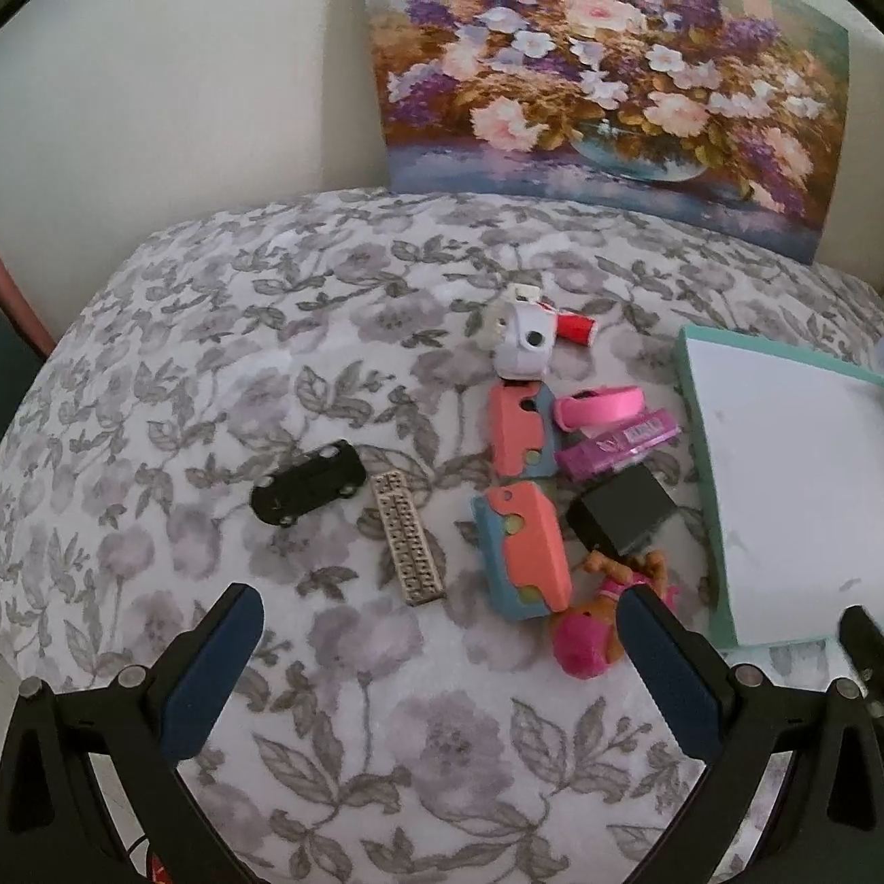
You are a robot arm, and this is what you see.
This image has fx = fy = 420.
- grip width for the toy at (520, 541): 4 cm.
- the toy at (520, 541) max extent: 7 cm.
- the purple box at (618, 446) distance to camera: 22 cm.
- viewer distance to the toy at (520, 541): 21 cm.
